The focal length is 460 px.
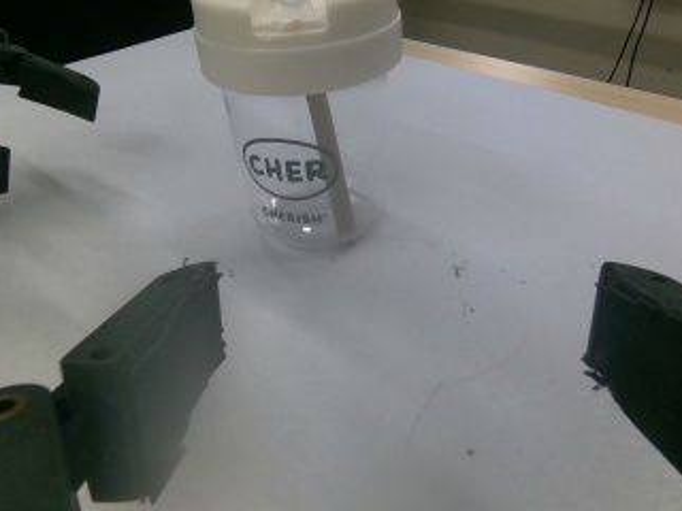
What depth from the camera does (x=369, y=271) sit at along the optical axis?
0.718 ft

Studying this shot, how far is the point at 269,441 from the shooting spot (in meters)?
0.160

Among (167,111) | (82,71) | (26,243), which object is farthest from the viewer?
(82,71)

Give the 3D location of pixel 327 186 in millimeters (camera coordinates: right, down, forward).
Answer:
(-6, -30, 200)

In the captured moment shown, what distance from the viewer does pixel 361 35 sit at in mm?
159

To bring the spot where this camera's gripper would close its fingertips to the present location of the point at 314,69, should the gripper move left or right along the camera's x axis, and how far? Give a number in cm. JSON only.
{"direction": "left", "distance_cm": 2.3}

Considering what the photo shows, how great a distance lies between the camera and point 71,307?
21.6 centimetres

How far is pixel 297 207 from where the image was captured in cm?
20.7

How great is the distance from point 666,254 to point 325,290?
16.3 cm

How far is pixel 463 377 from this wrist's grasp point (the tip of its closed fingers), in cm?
7.8

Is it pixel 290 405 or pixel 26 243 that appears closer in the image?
pixel 290 405

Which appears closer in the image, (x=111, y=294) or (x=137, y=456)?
(x=137, y=456)

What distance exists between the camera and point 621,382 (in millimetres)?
86

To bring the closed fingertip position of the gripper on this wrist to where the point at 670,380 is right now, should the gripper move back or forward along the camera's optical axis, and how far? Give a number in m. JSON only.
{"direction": "back", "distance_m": 0.038}

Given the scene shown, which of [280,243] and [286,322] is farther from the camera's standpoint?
[280,243]

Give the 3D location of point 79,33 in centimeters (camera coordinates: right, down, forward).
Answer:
(-40.6, -34.7, 73.8)

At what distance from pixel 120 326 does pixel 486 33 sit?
1609 mm

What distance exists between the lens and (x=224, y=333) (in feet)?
0.645

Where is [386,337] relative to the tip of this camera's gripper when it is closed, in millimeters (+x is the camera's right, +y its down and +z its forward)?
(5, 27, 78)

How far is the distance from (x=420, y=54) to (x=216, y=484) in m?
0.476

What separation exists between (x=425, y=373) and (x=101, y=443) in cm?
12.8

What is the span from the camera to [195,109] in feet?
1.219

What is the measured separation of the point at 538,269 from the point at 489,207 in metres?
0.051

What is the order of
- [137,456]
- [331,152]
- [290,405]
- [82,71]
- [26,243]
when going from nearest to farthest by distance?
[137,456]
[290,405]
[331,152]
[26,243]
[82,71]

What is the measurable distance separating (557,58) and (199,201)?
4.608 feet

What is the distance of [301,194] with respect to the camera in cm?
20.2

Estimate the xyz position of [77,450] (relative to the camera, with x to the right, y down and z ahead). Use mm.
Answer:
(-36, 27, 65)
